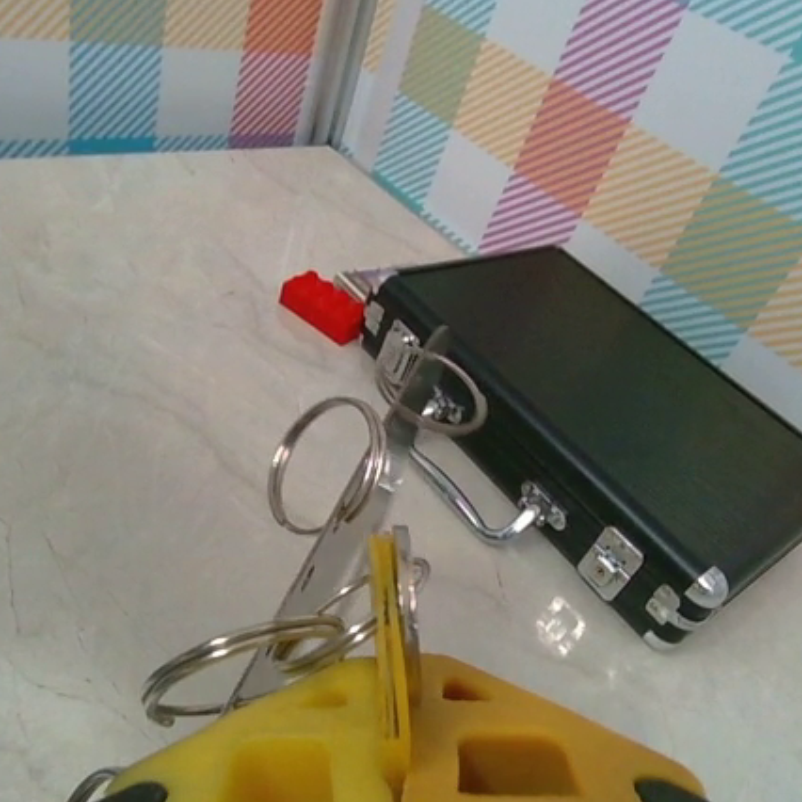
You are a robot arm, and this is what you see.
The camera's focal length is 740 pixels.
**Question:** in camera coordinates (x right, y down, z forward), what is the position of the chrome handle? use mm.
**Answer:** 89, 48, 429

